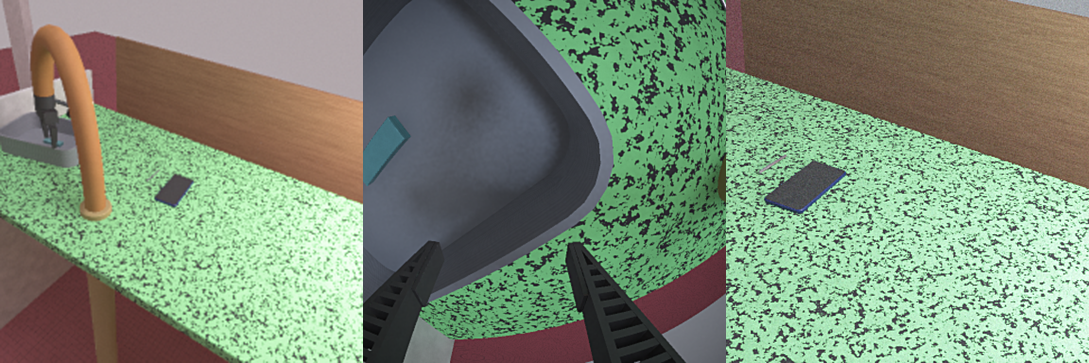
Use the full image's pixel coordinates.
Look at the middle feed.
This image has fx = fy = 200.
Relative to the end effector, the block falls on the left.
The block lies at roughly 14.0 centimetres from the camera.
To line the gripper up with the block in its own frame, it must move 4.4 centimetres up.
